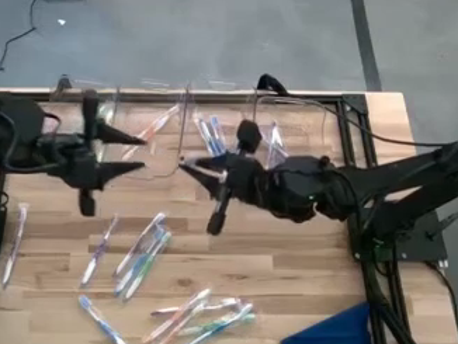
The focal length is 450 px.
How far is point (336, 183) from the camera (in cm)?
67.7
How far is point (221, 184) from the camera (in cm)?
69.6
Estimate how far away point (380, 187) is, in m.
0.667
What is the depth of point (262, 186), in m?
0.676
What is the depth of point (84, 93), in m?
0.608
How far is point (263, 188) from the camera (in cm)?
67.5
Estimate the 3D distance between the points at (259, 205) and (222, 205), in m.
0.057
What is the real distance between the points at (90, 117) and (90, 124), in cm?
3.1
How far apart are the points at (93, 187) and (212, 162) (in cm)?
19.1
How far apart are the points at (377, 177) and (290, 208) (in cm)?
14.0
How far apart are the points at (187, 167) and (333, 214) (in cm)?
22.9
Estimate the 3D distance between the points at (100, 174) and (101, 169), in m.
0.015
